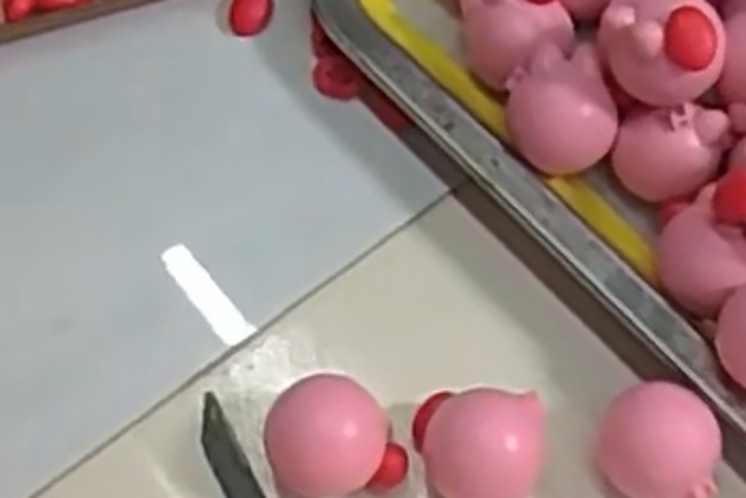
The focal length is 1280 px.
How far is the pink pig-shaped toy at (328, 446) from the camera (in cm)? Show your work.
Endpoints: (325, 373), (325, 497)
Physical size ≈ 3.1 cm
Size in pixels = 497 - 373 = 124 px
Depth = focal length * physical size / size in pixels = 1280 * 3.1 / 124 = 32.0 cm
